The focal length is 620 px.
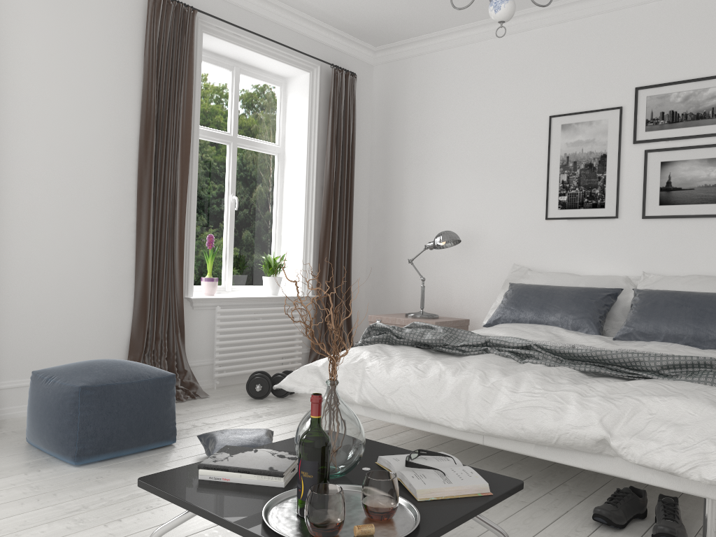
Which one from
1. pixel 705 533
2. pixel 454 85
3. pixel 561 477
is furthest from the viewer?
pixel 454 85

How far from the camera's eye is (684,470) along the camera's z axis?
2.01 meters

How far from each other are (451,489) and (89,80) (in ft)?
11.1

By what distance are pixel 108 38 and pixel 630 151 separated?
3.63 m

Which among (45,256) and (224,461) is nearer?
(224,461)

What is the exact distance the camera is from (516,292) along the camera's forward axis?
441 cm

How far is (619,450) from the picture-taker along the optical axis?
2.17 metres

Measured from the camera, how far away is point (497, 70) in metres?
5.14

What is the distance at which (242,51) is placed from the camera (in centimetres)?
490

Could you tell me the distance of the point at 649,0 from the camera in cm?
438

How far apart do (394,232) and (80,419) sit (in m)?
3.55

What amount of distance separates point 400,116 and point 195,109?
2.07 metres

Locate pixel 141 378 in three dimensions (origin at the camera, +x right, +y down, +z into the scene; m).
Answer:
(-1.05, 0.53, 3.00)

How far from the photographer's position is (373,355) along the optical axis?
3.09 meters

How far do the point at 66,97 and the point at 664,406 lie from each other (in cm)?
359

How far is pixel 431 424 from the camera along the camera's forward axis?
2795 mm

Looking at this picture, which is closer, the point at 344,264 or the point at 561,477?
the point at 561,477

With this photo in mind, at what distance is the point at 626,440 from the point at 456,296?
320 centimetres

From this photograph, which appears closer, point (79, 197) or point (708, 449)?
point (708, 449)

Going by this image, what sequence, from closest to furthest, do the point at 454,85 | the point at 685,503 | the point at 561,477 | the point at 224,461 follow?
the point at 224,461 < the point at 685,503 < the point at 561,477 < the point at 454,85

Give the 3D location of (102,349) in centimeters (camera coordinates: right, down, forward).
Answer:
(-164, 52, 398)

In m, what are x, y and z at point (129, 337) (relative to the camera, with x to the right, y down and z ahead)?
(-1.52, 0.46, 4.12)

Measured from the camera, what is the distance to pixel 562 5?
15.6 ft
